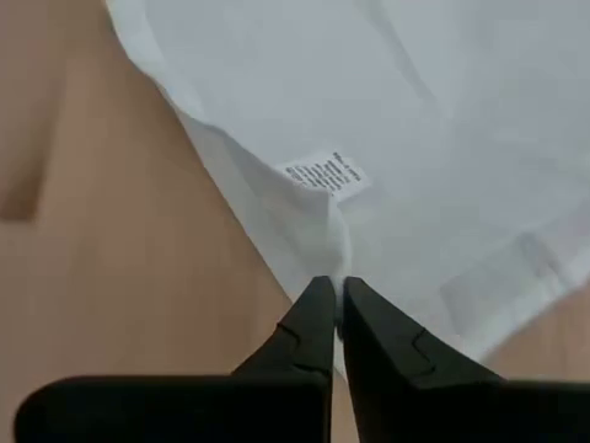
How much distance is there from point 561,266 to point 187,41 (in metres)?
0.212

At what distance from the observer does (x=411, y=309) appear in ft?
0.582

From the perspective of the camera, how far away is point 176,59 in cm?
18.3

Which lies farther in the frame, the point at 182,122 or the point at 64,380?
the point at 182,122

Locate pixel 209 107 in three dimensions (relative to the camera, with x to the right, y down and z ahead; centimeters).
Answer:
(-3.8, -5.1, 18.0)

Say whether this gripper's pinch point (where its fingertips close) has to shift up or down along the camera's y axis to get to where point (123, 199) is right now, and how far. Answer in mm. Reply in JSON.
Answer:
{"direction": "up", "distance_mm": 28}

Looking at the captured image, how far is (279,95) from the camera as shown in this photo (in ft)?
0.617

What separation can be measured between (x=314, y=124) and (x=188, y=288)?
9.3 centimetres

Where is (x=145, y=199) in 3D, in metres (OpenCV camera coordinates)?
(-0.064, -0.009, 0.172)

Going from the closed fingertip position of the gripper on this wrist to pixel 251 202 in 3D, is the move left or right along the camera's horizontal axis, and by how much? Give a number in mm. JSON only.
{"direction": "left", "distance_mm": 32}

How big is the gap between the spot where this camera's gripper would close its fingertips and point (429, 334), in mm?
39

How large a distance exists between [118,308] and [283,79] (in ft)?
0.410

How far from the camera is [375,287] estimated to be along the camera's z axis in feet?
0.583

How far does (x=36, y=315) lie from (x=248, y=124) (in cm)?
11.7

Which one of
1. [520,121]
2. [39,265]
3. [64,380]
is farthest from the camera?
[520,121]

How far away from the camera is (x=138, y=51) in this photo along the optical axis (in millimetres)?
179

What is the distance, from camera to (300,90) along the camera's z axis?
7.50 inches

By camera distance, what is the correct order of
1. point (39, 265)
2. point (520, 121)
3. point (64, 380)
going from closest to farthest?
point (64, 380)
point (39, 265)
point (520, 121)

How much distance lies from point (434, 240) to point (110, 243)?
0.144 m

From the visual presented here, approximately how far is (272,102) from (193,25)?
0.052 m

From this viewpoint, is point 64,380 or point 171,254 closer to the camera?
point 64,380

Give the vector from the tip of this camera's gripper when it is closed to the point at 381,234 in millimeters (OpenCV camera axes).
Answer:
(28, -13, 76)

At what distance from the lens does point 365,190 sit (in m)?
0.187

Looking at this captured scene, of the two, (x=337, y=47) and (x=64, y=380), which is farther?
(x=337, y=47)

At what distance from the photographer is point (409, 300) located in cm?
17.8

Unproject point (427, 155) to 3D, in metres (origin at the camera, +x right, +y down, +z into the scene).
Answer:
(0.066, -0.033, 0.197)

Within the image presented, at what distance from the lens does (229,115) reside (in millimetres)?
180
